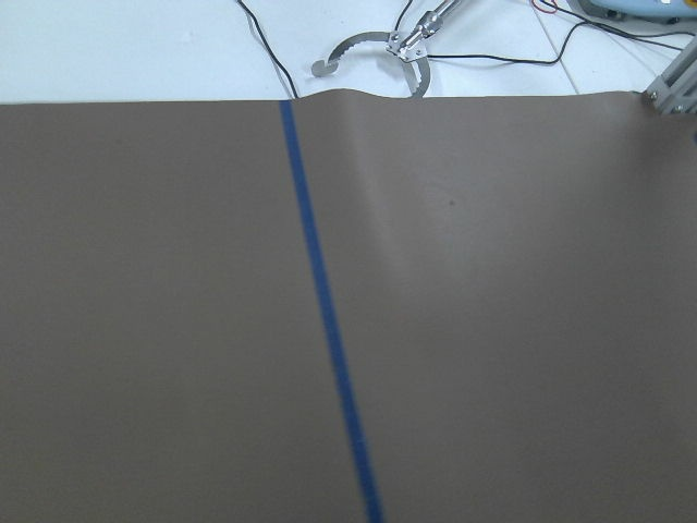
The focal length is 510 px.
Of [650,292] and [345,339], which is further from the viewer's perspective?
[650,292]

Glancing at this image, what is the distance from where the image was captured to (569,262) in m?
0.42

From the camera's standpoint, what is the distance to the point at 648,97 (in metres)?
0.51

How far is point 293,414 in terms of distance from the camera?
0.35 m

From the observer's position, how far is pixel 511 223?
1.421 ft

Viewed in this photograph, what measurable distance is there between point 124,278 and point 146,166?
108 mm

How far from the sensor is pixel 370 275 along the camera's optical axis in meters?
0.41

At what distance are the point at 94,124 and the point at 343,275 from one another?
27.0 centimetres

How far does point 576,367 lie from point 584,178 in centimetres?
18.0

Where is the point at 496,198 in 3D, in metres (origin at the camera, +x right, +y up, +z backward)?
(0.129, 0.058, -0.444)

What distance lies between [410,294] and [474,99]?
8.73 inches

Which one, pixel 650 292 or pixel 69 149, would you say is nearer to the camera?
pixel 650 292

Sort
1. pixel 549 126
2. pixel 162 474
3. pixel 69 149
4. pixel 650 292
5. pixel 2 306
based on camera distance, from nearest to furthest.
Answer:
1. pixel 162 474
2. pixel 2 306
3. pixel 650 292
4. pixel 69 149
5. pixel 549 126

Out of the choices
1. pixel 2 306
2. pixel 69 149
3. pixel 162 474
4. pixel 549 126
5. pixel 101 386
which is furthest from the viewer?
pixel 549 126

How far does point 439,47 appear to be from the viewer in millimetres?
676

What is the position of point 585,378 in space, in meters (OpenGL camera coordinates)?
(0.174, -0.084, -0.373)

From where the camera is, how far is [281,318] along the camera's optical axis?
38.6 centimetres

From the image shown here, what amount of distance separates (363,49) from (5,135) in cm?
42.0

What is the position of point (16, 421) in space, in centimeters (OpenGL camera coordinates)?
(-22.8, -10.7, -34.5)

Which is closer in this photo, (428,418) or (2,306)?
(428,418)

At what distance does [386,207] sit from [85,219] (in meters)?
0.25

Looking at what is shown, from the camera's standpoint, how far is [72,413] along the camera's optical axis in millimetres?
349

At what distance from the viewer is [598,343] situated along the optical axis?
1.266 feet
